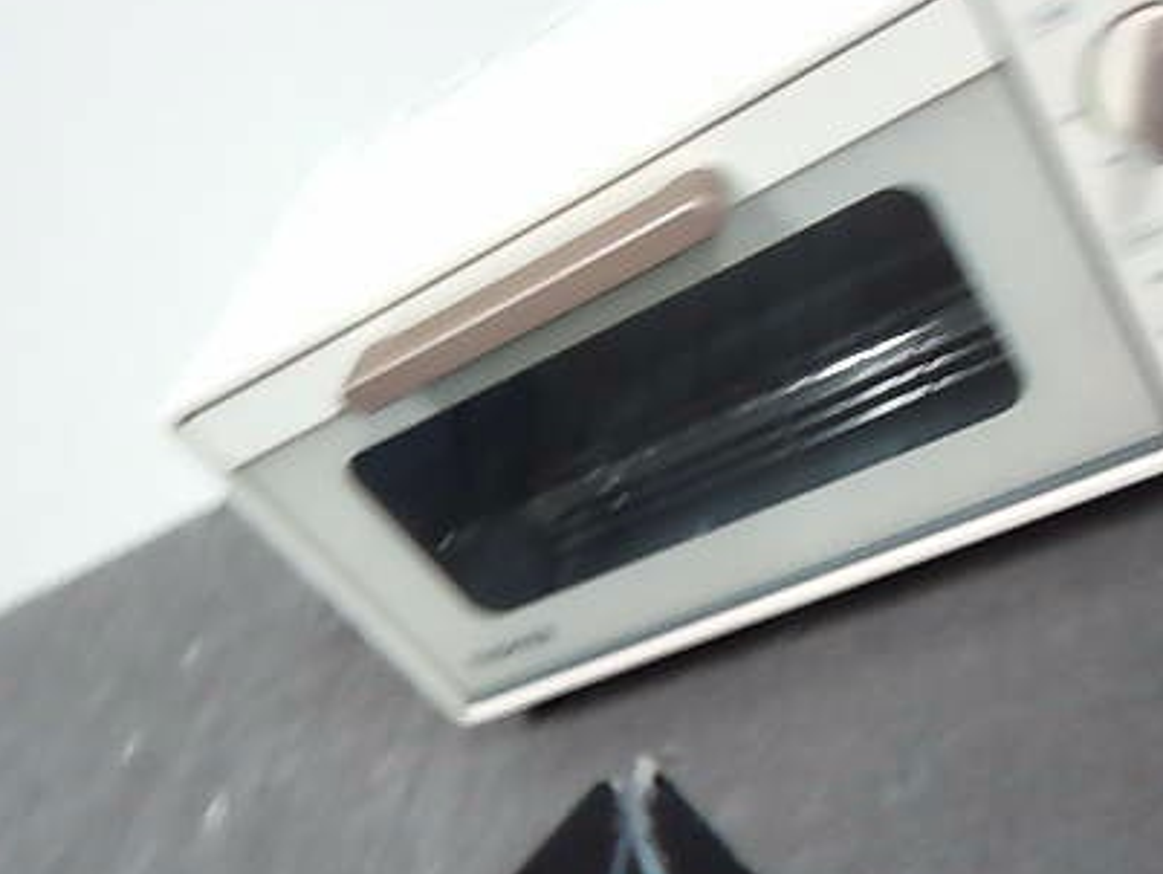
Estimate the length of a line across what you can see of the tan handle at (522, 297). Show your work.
Real size ≈ 12.9 cm
Edge pixels: (344, 392), (725, 190)
Size in pixels = √((725 - 344)² + (392 - 190)²) = 431 px
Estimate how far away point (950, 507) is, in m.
0.442
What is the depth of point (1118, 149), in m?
0.349
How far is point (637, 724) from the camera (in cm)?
51.4
